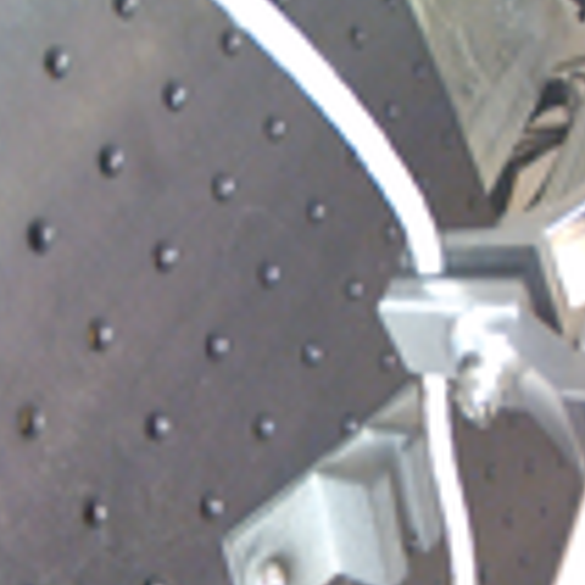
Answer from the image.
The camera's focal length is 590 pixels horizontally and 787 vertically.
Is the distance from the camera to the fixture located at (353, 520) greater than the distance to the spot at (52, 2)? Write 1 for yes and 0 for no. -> 1
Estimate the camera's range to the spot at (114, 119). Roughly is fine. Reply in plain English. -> The camera sees the spot at (114, 119) at a depth of 16cm.
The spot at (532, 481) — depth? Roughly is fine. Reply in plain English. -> Seen from the camera, the spot at (532, 481) lies at a depth of 27cm.
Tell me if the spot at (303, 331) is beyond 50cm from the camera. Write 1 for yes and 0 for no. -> 0
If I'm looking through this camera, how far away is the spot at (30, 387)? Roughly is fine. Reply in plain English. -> The spot at (30, 387) appears at a camera distance of 14cm.
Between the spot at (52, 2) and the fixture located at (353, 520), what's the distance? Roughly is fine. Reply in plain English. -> The Euclidean distance from the spot at (52, 2) to the fixture located at (353, 520) measures 15cm.
